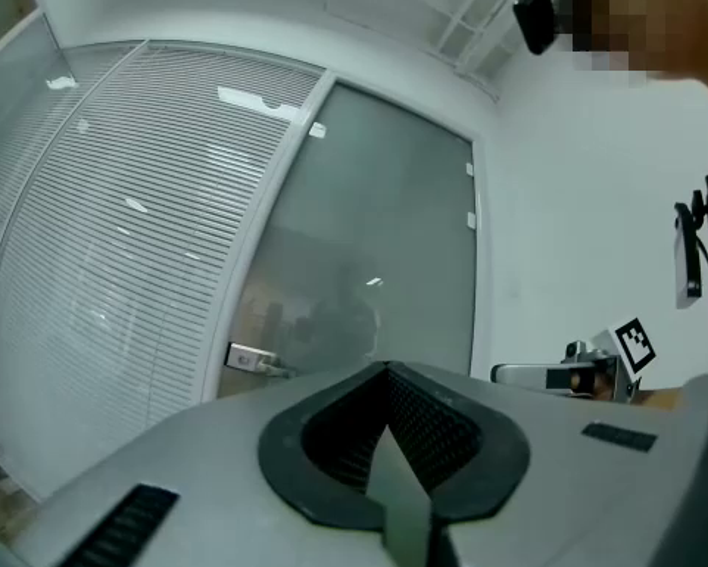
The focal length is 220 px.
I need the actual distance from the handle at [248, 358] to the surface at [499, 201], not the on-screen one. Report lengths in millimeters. Best guess: 1237 mm.
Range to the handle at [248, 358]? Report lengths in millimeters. The handle at [248, 358] sits about 620 mm away.
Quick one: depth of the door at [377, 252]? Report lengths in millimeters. Somewhere near 766 mm.
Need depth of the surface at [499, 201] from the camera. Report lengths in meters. Close to 0.91 m.
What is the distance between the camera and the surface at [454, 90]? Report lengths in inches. Somewhere near 40 in.
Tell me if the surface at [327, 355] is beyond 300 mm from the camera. Yes.
